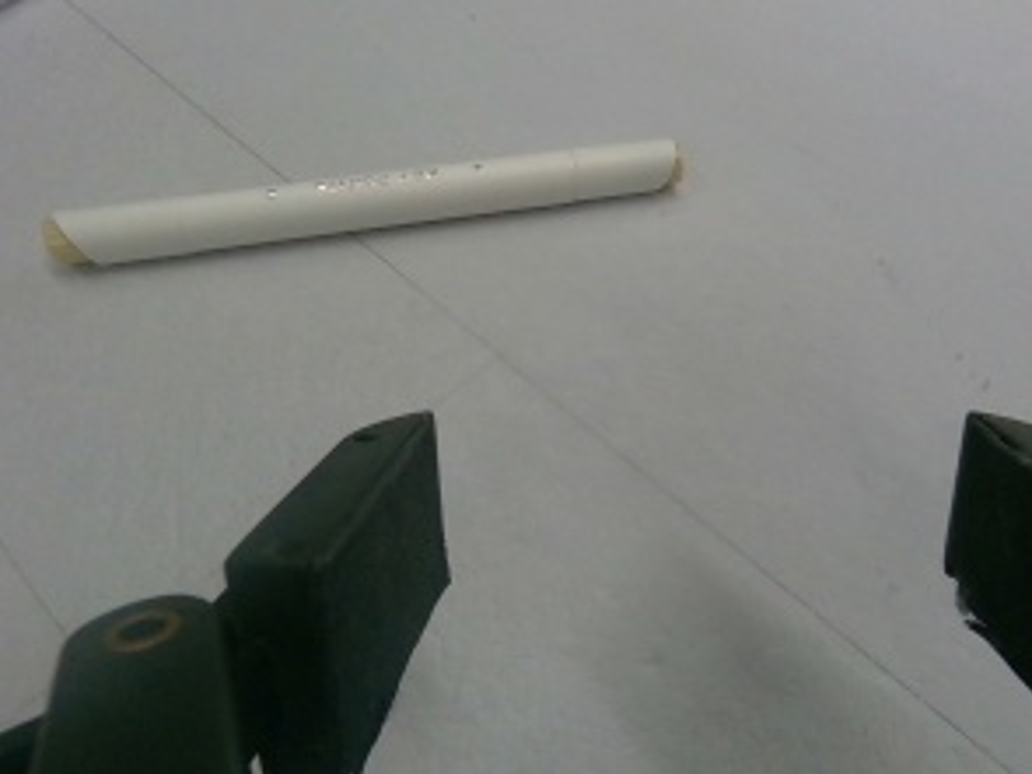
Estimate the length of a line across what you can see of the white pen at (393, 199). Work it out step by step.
True size: about 14.6 cm
Endpoints: (48, 242), (680, 164)
Size in pixels = sqrt((680 - 48)^2 + (242 - 164)^2) = 637 px
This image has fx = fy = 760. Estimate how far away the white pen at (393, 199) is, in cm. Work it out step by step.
Depth = focal length * true size / size in pixels = 760 * 14.6 / 637 = 17.4 cm
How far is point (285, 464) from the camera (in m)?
0.15
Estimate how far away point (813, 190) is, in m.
0.20
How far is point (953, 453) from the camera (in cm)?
16.1
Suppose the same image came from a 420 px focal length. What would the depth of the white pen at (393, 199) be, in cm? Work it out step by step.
Depth = focal length * true size / size in pixels = 420 * 14.6 / 637 = 9.6 cm
